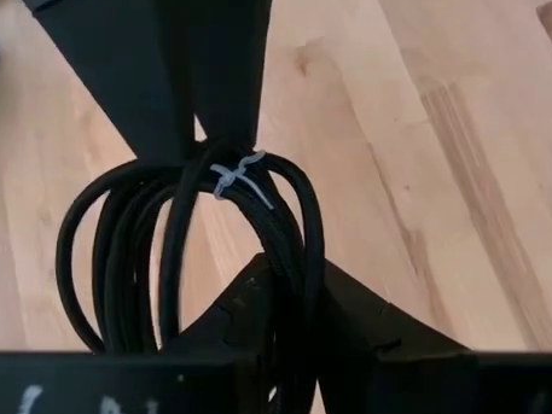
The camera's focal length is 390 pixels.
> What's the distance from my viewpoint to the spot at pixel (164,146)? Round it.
8 centimeters
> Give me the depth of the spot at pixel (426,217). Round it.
28 centimeters
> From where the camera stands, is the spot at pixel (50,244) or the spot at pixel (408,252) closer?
the spot at pixel (408,252)
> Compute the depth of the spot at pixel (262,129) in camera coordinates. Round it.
31 centimeters
